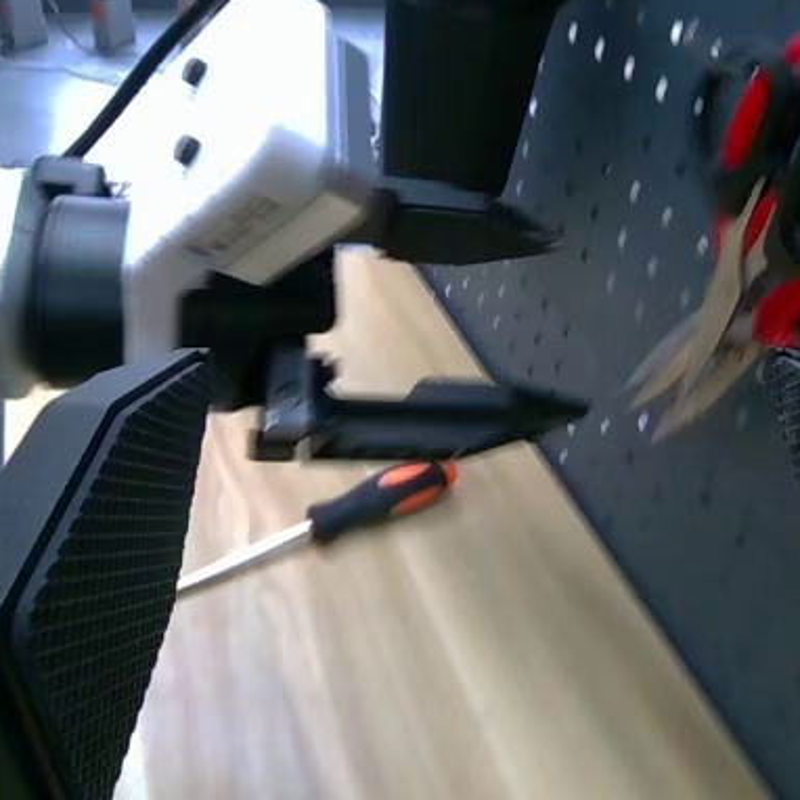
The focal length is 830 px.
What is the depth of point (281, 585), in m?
0.398
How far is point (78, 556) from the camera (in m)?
0.066
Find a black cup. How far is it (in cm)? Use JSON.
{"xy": [465, 26], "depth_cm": 29.8}
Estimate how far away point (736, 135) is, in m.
0.251
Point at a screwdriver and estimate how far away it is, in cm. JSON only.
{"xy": [409, 486], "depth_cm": 43.1}
